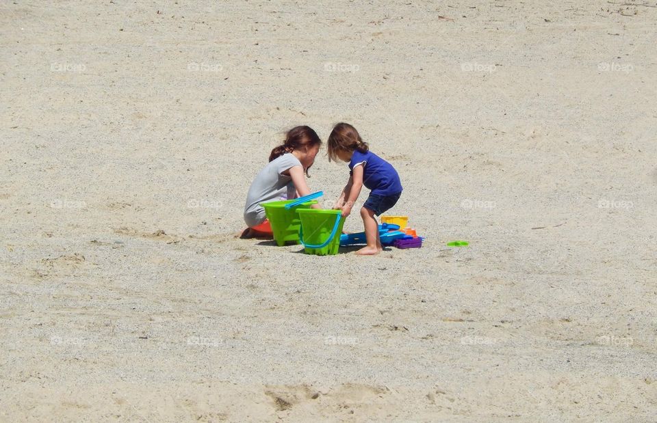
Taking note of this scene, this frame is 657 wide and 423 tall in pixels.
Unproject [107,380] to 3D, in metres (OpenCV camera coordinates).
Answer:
(-1.04, 0.79, 7.96)

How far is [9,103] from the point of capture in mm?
20234

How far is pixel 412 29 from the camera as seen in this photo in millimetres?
24406

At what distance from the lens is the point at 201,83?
21.5 meters

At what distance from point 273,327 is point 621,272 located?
3.41 meters

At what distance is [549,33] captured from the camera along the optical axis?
2475 centimetres

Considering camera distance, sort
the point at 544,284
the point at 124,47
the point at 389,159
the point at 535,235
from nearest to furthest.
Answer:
the point at 544,284 → the point at 535,235 → the point at 389,159 → the point at 124,47

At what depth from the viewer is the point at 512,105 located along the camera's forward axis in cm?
2139

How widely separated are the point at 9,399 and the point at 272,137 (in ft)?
39.9

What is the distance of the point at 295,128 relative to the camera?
13633 mm

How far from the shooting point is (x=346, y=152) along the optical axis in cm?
1279

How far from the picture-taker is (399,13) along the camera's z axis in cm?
2528

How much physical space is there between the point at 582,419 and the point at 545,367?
2.65ft

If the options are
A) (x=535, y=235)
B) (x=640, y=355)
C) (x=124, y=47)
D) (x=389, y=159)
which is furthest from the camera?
(x=124, y=47)

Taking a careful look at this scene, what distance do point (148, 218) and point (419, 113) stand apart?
6.29 meters

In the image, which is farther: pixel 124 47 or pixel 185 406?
pixel 124 47

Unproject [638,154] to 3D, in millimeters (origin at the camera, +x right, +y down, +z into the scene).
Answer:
(3598, -666, 19625)

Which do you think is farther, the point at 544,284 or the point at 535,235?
the point at 535,235

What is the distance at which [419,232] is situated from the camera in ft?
47.9

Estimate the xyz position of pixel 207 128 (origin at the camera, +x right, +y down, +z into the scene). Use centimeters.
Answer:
(-141, -98, 1978)

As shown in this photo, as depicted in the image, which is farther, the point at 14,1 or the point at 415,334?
the point at 14,1

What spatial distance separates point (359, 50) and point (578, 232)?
9151 mm

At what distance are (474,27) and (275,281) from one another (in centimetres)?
1424
